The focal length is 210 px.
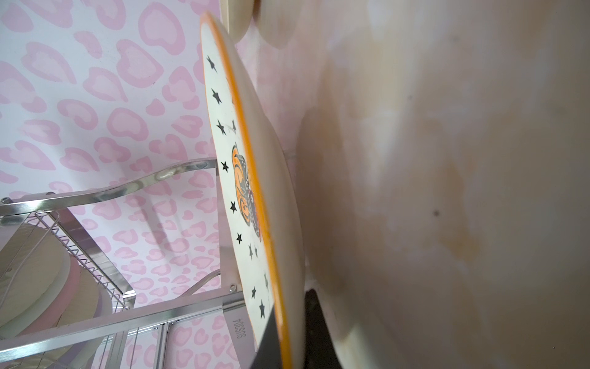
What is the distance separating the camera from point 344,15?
6.0 centimetres

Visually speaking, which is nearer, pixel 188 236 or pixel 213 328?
pixel 188 236

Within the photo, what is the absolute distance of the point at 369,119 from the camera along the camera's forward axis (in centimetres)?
5.8

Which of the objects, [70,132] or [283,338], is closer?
[283,338]

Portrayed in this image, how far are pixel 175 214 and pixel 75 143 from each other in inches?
10.01

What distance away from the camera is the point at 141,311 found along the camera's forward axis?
215 millimetres

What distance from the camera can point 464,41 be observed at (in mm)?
39

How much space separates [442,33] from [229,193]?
0.173 meters

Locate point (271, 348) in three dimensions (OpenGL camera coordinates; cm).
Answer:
(-0.6, -4.6, -6.2)

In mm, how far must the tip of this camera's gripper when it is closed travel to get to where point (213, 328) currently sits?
975

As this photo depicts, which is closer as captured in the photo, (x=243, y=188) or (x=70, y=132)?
(x=243, y=188)

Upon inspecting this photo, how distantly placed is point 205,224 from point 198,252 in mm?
125

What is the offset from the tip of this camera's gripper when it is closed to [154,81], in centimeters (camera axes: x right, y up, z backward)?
(-26.3, 23.5, -29.8)

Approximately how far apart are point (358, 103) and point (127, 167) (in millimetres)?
574

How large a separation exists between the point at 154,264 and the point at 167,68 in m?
0.575

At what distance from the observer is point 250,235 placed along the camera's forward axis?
17.4 cm

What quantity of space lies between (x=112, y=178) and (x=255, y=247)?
1.648 ft

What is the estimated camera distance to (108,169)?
1.528ft

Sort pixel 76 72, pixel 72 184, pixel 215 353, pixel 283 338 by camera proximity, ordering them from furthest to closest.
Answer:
pixel 215 353 → pixel 72 184 → pixel 76 72 → pixel 283 338

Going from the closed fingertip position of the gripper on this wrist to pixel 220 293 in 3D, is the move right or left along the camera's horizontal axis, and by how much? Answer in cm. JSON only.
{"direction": "left", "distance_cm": 7.9}

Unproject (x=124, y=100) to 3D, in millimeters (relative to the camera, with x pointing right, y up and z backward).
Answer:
(-324, 154, -395)

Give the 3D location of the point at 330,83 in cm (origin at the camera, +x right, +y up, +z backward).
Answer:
(1.3, 3.3, -7.1)

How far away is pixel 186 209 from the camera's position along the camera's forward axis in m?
0.591

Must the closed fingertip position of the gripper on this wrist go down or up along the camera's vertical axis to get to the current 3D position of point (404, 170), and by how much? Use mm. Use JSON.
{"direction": "up", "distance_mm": 54}

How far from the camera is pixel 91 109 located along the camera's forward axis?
392 millimetres

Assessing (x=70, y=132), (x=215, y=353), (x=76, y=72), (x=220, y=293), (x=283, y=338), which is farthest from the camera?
(x=215, y=353)

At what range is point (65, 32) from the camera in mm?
329
